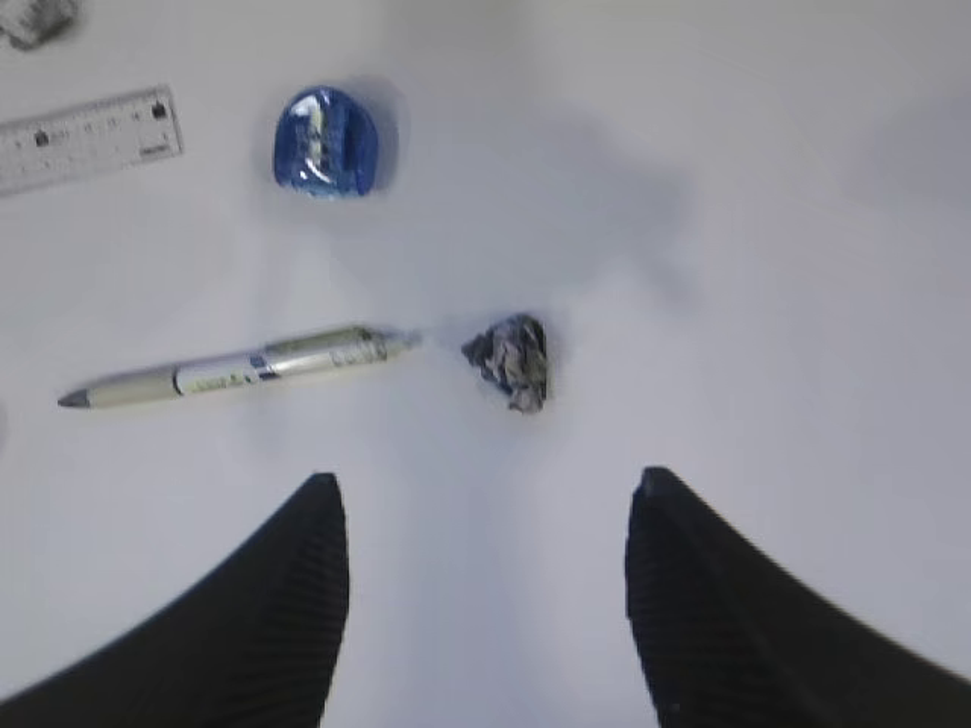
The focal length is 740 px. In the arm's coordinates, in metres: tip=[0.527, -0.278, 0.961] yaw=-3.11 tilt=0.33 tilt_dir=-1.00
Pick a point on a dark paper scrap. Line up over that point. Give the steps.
Dark paper scrap: pixel (510, 358)
Spot straight below the gripper: (546, 346)
Gap right in the image ≈ -0.012 m
Gap up in the image ≈ -0.003 m
Image right, in the arm's axes = (cos(yaw), sin(yaw)) = (cos(-3.11), sin(-3.11)) = (-1.000, -0.032)
Image up, in the arm's axes = (-sin(yaw), cos(yaw)) = (0.032, -1.000)
Move = gap right × image right + gap up × image up = -0.012 × (-1.000, -0.032) + (-0.003) × (0.032, -1.000) = (0.012, 0.003) m
New position = tip + move = (0.527, -0.278) + (0.012, 0.003) = (0.539, -0.275) m
Length of the move = √(0.012² + 0.003²) = 0.012 m
Lined up before moving (within 0.02 m)? 0.012 < 0.02, so yes
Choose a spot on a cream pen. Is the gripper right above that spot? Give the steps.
Cream pen: pixel (241, 369)
Spot straight below the gripper: (546, 346)
Gap right in the image ≈ -0.119 m
Gap up in the image ≈ -0.011 m
Image right, in the arm's axes = (cos(yaw), sin(yaw)) = (cos(-3.11), sin(-3.11)) = (-1.000, -0.032)
Image up, in the arm's axes = (-sin(yaw), cos(yaw)) = (0.032, -1.000)
Move = gap right × image right + gap up × image up = -0.119 × (-1.000, -0.032) + (-0.011) × (0.032, -1.000) = (0.119, 0.015) m
New position = tip + move = (0.527, -0.278) + (0.119, 0.015) = (0.646, -0.263) m
Length of the move = √(0.119² + 0.015²) = 0.120 m
Lined up (within 0.02 m)? 0.120 ≥ 0.02, so no
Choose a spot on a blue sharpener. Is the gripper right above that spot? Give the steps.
Blue sharpener: pixel (323, 143)
Spot straight below the gripper: (546, 346)
Gap right in the image ≈ -0.083 m
Gap up in the image ≈ 0.074 m
Image right, in the arm's axes = (cos(yaw), sin(yaw)) = (cos(-3.11), sin(-3.11)) = (-1.000, -0.032)
Image up, in the arm's axes = (-sin(yaw), cos(yaw)) = (0.032, -1.000)
Move = gap right × image right + gap up × image up = -0.083 × (-1.000, -0.032) + 0.074 × (0.032, -1.000) = (0.085, -0.071) m
New position = tip + move = (0.527, -0.278) + (0.085, -0.071) = (0.612, -0.349) m
Length of the move = √(0.085² + (-0.071)²) = 0.111 m
Lined up (within 0.02 m)? 0.111 ≥ 0.02, so no
